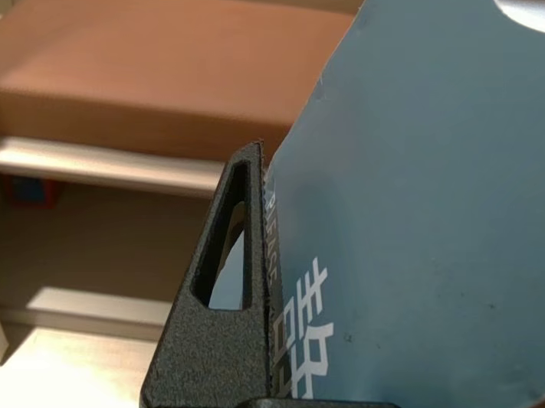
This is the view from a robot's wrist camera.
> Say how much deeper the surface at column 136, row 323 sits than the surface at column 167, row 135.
about 0.232 m
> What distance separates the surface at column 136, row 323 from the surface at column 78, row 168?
about 0.370 m
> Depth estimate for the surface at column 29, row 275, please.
about 0.958 m
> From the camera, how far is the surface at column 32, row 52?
about 0.723 m
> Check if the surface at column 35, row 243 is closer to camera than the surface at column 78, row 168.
no
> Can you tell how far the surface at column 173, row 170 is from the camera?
about 0.704 m
